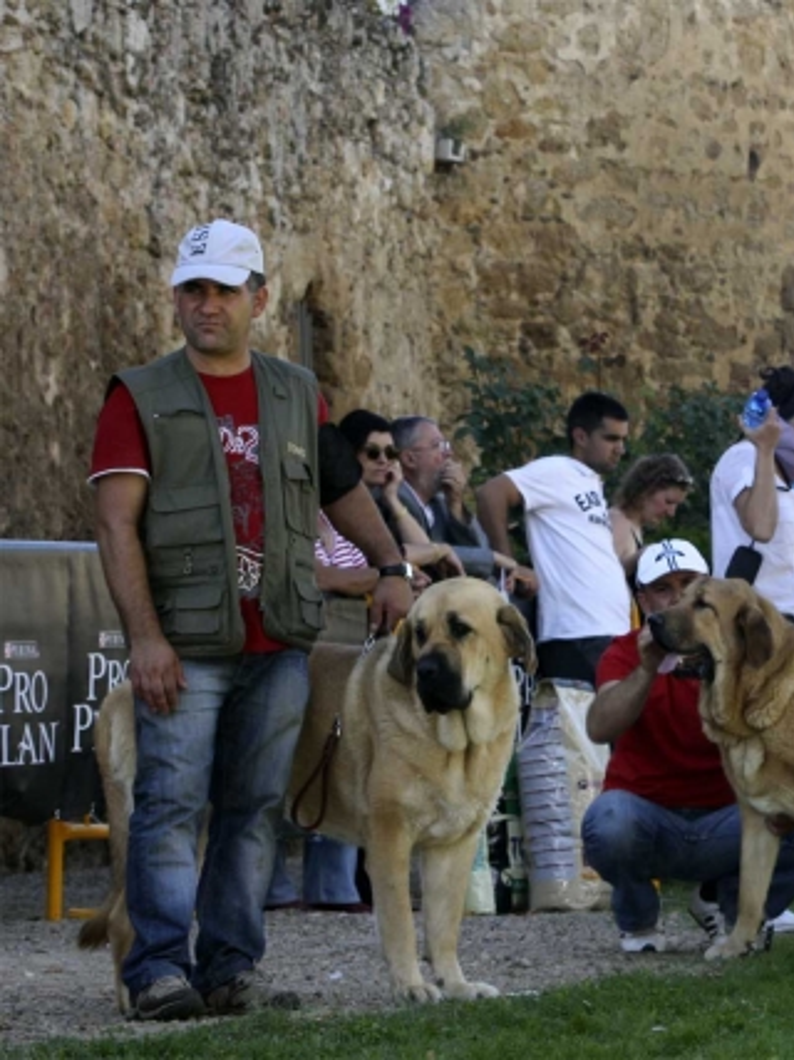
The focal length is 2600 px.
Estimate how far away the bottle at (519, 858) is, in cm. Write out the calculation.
Edge pixels: (513, 816), (520, 913)
Physical size ≈ 38.8 cm
Size in the image = √((520 − 513)² + (913 − 816)²) = 97 px
Distance from the camera = focal length × physical size / size in the image = 2600 × 38.8 / 97 = 1040.0 cm
